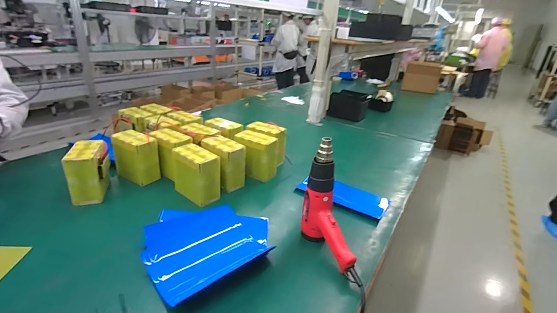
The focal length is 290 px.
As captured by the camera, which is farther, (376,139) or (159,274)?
(376,139)

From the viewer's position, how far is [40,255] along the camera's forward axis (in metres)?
0.64

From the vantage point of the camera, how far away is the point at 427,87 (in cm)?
260.1

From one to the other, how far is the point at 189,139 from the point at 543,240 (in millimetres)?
2505

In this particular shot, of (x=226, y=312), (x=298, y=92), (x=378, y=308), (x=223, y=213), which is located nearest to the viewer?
(x=226, y=312)

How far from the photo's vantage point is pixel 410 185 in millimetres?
1030

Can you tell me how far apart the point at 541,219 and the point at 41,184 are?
9.774 ft

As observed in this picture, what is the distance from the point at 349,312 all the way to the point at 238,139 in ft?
2.00

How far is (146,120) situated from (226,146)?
1.333 ft

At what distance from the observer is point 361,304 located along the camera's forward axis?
0.59 m

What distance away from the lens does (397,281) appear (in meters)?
1.43

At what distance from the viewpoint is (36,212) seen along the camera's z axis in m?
1.02

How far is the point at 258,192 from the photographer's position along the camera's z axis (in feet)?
3.29

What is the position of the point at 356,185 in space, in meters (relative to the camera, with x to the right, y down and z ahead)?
(0.285, 0.105, 1.070)

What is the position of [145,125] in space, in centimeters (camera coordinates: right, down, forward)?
(-50.1, -11.8, 110.9)

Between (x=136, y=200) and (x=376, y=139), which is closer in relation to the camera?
(x=136, y=200)

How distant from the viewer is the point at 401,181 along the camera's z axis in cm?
104.3

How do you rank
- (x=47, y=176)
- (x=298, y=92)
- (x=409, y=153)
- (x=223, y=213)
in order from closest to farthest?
(x=223, y=213) → (x=47, y=176) → (x=409, y=153) → (x=298, y=92)

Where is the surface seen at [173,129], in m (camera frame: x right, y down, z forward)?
(-0.367, -0.094, 1.028)

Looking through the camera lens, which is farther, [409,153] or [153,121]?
[409,153]

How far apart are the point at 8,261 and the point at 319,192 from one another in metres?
0.69

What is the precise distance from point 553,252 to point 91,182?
270.4 cm

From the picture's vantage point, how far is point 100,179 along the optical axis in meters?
0.84
